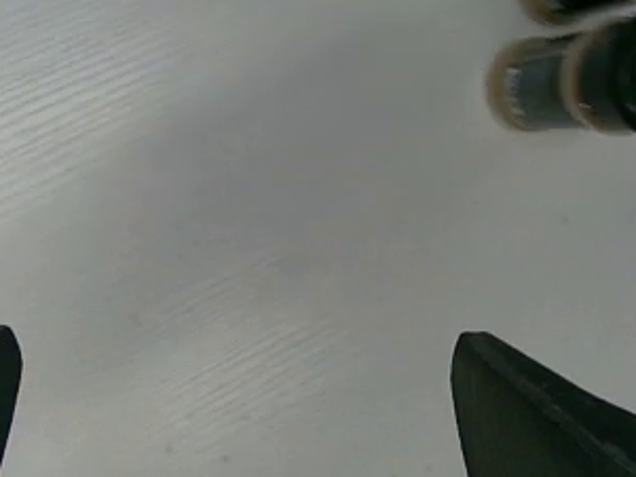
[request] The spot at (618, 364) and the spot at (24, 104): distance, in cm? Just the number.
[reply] 28.6
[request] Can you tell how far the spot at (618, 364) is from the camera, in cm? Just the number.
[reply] 38.9
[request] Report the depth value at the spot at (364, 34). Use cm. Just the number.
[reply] 34.5
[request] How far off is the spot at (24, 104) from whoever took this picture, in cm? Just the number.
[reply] 32.1
